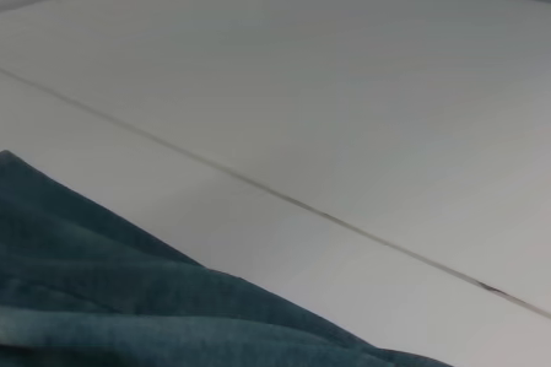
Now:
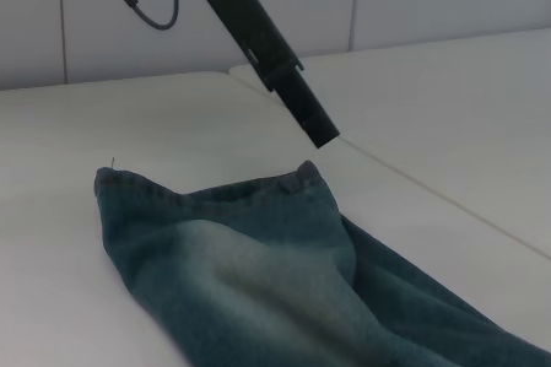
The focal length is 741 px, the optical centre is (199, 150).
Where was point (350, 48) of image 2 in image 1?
out of view
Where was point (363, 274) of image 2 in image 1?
[56, 231]
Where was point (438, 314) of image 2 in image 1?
[122, 255]
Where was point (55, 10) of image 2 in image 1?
out of view
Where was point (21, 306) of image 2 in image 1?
out of view
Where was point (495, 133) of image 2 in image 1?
[192, 60]
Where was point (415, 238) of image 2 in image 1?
[114, 181]
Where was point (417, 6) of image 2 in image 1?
out of view
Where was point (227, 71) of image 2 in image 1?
out of view
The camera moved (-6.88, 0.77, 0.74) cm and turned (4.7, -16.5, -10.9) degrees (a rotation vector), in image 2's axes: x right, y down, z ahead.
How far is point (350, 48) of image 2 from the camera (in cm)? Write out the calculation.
Match in image 1: out of view, so can't triangulate
Estimated depth ≈ 102.0 cm
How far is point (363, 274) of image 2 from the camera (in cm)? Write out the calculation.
Match in image 1: (56, 231)
Lens distortion: small
Corrected for the turn = (56, 231) rotated by (-4.7, 16.5, 10.9) degrees = (251, 283)
Shift in x = 251 - 363 = -112 px
Pixels from centre = 251 - 199 = 52 px
Depth = (focal length · move right - pixels from centre · move ahead) / shift = (741 · (-6.88) - 52 · 0.74) / (-112) = (-5098.08 - 38.48) / (-112) = -5136.56 / (-112) = 45.9 cm
